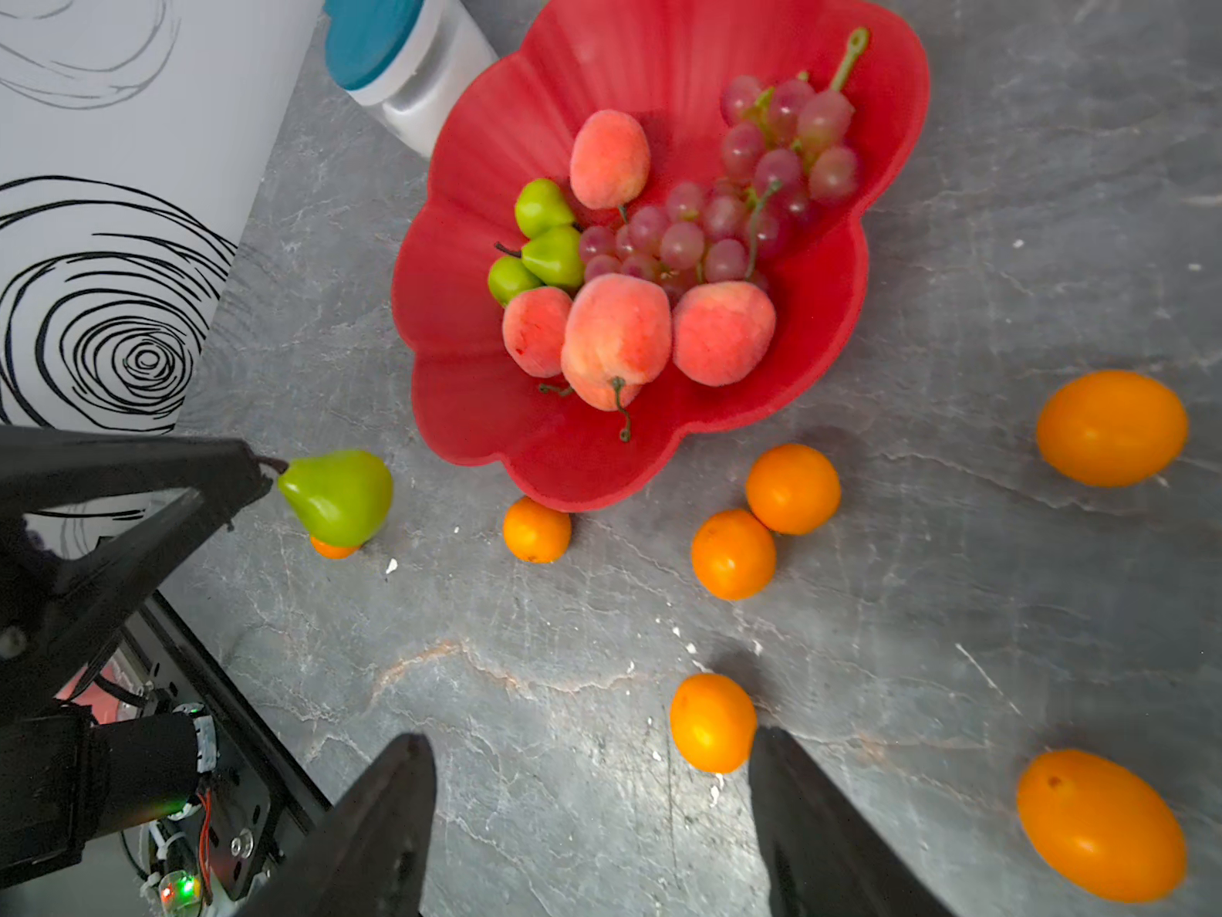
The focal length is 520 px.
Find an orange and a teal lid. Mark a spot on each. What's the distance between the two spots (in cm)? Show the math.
Orange: pixel (1102, 827), depth: about 13.3 cm
Teal lid: pixel (356, 43), depth: about 30.5 cm
Offset across the image: about 41.7 cm
Depth offset = 30.5 - 13.3 = 17.2 cm
Total distance = sqrt(offset across the image^2 + depth offset^2) = sqrt(41.7^2 + 17.2^2) = 45.1 cm
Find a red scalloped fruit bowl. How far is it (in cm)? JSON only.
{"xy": [649, 59], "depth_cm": 26.5}
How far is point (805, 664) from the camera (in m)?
0.199
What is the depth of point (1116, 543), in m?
0.162
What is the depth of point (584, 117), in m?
0.291
